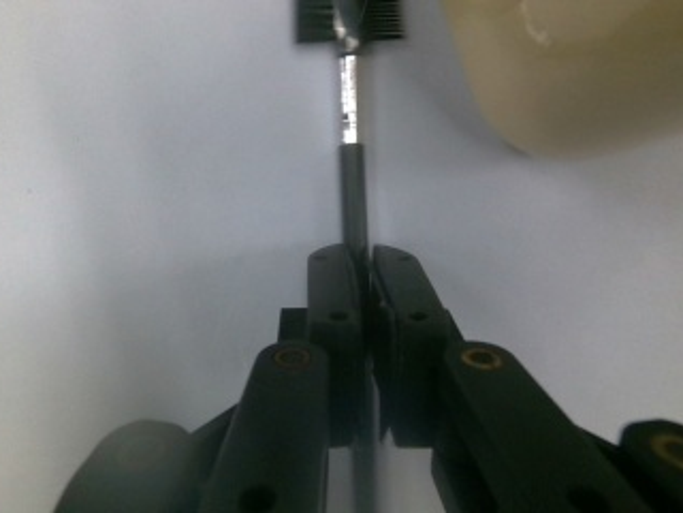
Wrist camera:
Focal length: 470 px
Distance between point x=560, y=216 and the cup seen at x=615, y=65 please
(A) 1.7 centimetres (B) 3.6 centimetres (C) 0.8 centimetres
B
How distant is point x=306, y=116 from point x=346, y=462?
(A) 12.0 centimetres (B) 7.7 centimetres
B
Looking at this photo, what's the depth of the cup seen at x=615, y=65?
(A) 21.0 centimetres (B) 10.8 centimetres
B
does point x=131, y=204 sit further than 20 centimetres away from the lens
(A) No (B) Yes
A
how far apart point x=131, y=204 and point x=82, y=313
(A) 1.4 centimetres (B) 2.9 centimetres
B
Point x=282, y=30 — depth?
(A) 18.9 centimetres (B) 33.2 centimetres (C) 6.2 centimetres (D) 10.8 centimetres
D
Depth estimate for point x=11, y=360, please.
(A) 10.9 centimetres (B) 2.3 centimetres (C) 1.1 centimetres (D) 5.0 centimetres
A
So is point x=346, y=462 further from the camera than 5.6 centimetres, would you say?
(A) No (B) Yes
B
